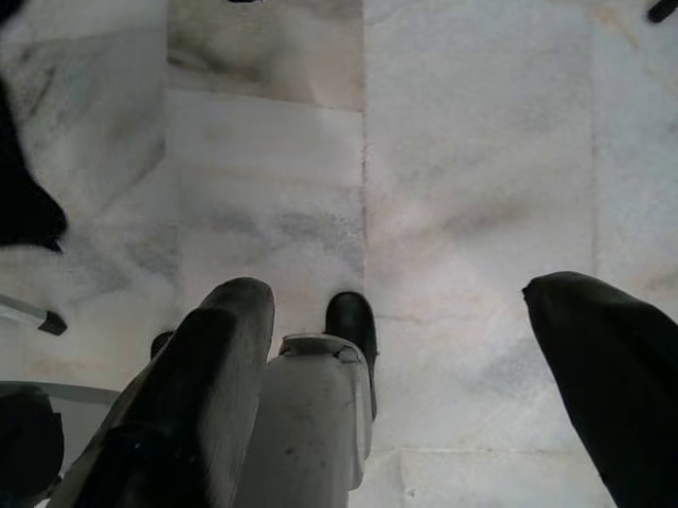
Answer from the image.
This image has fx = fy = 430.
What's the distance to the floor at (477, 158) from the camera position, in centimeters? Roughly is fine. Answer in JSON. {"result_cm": 58}
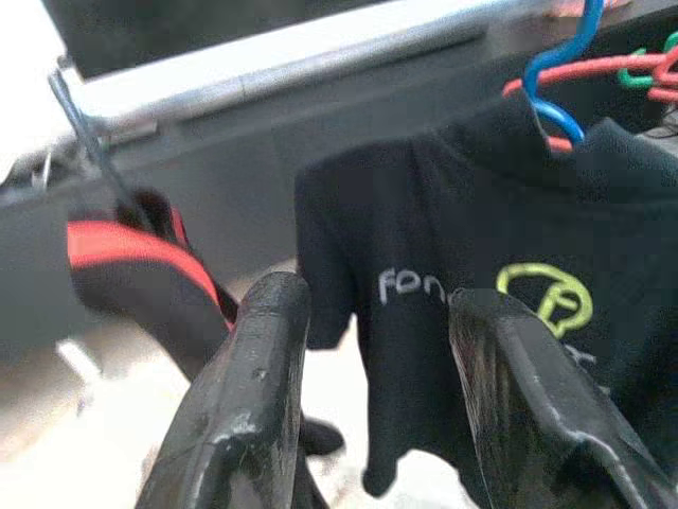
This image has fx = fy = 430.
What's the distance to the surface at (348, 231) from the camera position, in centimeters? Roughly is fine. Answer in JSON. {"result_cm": 38}
